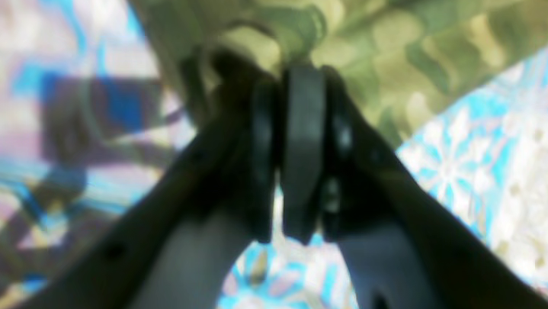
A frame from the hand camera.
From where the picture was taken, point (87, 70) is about 154mm away.
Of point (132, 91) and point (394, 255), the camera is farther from point (132, 91).
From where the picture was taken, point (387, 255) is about 75mm away.
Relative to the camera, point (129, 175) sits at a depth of 169mm.
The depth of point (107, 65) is 155mm.
